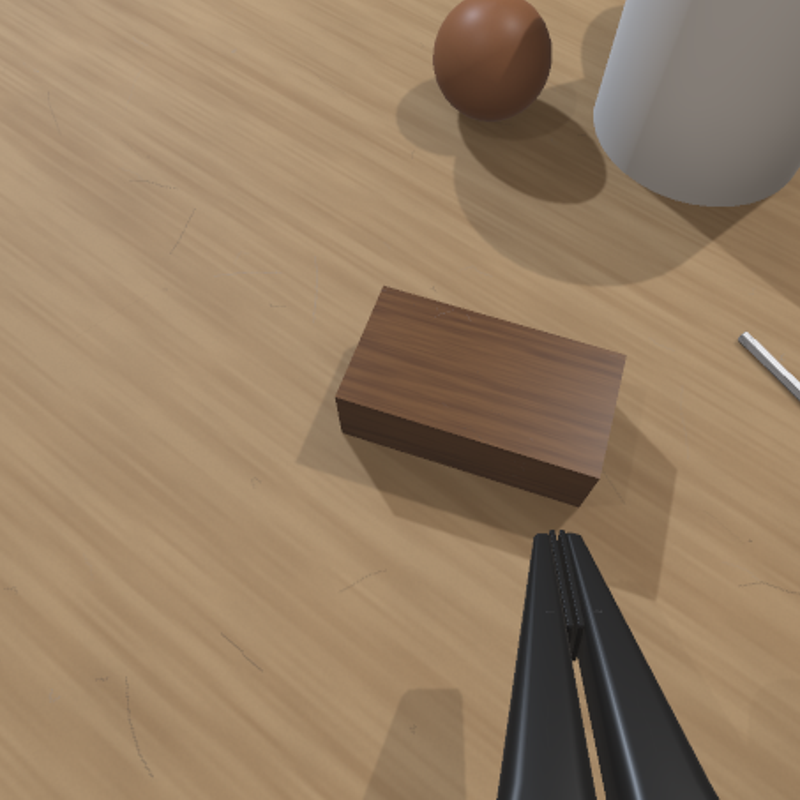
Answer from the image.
> Relative to the gripper, is the block on the left? Reply YES or NO.
YES
> Relative to the gripper, is the mug on the left? Reply YES or NO.
NO
> Relative to the gripper, is the point at (x=89, y=27) on the left? Reply YES or NO.
YES
> Relative to the gripper, is the point at (x=415, y=251) on the left? Reply YES or NO.
YES
> The gripper tips — how far from the ball?
About 6.2 in straight-line.
